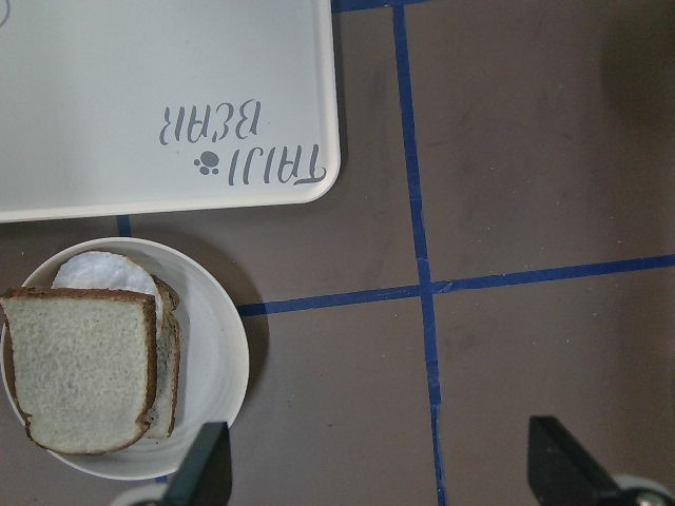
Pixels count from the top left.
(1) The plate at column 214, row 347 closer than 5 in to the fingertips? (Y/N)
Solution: N
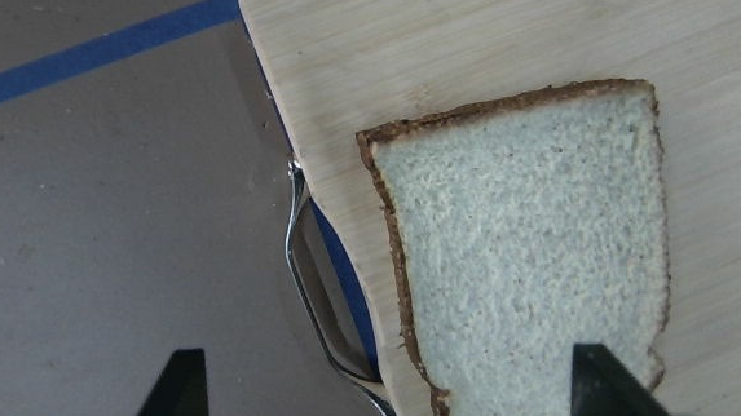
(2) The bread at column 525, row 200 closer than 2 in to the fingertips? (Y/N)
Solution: N
